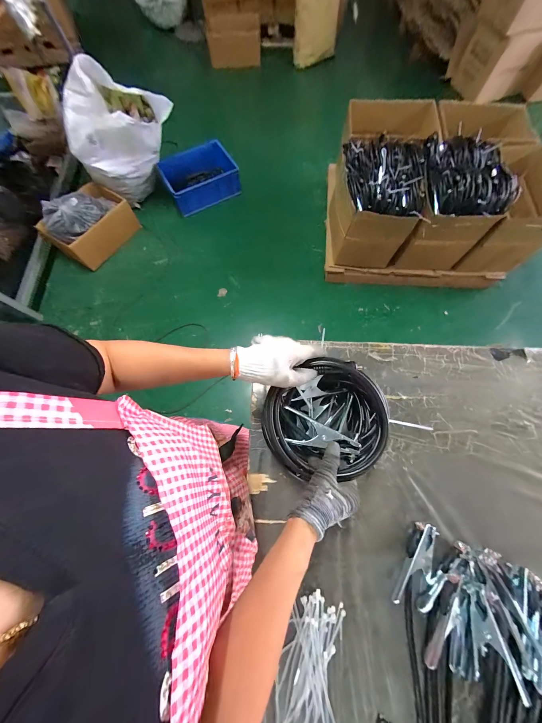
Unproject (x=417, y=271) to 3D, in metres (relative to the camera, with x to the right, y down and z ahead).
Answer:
(0.817, -0.505, 1.346)

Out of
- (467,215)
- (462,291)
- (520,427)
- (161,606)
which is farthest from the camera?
(462,291)

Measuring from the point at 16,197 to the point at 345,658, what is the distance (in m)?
3.004

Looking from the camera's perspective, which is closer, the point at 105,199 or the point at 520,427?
the point at 520,427

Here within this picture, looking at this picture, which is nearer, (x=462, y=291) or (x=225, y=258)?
(x=462, y=291)

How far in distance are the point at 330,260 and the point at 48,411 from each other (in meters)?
1.416

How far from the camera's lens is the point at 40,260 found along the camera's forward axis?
5.002ft

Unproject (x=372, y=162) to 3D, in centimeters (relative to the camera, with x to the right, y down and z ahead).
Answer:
(42.8, -84.4, 102.0)

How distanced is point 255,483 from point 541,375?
2.206 feet

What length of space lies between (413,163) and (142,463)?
1.462m

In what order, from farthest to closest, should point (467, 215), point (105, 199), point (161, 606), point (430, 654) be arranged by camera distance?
point (105, 199), point (467, 215), point (430, 654), point (161, 606)

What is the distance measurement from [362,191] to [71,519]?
1.300 metres

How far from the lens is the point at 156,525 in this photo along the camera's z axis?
195 mm

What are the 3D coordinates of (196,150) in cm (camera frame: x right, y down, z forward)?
(-47.2, -132.9, 151.9)

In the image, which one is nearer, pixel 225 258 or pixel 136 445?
pixel 136 445

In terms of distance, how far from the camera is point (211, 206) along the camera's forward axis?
1685 millimetres

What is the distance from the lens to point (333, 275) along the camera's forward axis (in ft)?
4.592

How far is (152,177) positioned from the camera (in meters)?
1.567

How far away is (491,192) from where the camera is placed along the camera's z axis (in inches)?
38.45

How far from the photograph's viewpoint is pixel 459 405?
522 millimetres

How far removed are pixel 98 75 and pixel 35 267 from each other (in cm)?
117.5

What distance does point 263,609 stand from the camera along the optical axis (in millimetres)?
258

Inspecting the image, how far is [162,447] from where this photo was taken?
0.233 m
